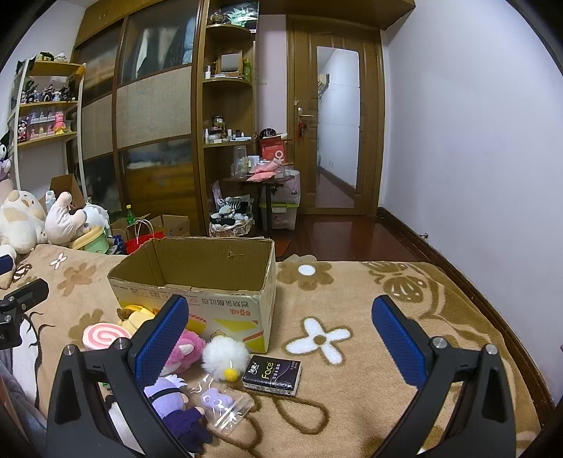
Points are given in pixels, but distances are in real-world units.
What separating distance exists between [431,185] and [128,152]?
2.22 meters

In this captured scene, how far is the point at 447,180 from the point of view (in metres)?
1.05

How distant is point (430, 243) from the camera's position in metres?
1.29

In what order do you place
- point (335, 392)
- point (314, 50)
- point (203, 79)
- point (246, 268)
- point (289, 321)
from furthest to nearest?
point (314, 50) > point (203, 79) > point (246, 268) > point (289, 321) > point (335, 392)

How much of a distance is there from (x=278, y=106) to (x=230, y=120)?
0.51 metres

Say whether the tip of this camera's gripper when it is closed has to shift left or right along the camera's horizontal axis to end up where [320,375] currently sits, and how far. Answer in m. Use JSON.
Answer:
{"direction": "right", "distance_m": 0.049}

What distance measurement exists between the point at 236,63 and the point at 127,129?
89.3 cm

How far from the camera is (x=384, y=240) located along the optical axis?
1.63 meters

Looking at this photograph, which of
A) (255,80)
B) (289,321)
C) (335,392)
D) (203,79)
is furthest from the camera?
(255,80)

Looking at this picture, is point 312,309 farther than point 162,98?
No

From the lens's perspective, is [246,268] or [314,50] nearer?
[246,268]

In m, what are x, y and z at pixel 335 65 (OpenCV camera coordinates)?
(0.498, -1.536, 1.494)

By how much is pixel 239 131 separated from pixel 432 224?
5.009 ft

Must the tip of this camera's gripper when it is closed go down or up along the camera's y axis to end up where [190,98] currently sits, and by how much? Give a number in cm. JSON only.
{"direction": "up", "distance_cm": 88.0}

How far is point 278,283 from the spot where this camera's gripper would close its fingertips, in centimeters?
29.7

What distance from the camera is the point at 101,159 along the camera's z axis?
4.047 ft

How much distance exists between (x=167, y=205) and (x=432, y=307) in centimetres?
160.8

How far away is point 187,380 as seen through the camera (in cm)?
22.0

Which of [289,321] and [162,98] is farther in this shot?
[162,98]

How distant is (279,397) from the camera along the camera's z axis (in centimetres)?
20.5

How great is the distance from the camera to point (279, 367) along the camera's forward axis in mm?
229

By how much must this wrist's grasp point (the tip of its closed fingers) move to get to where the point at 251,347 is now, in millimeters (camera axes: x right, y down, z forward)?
(-40, 116, 135)

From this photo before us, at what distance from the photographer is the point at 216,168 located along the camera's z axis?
4.774ft

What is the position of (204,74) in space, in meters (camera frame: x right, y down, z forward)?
(-0.476, -1.000, 1.031)

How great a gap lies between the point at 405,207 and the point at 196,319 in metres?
1.82

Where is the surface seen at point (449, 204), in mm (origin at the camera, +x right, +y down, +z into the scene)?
(1070, -187, 1064)

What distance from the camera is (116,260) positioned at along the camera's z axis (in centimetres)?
48.3
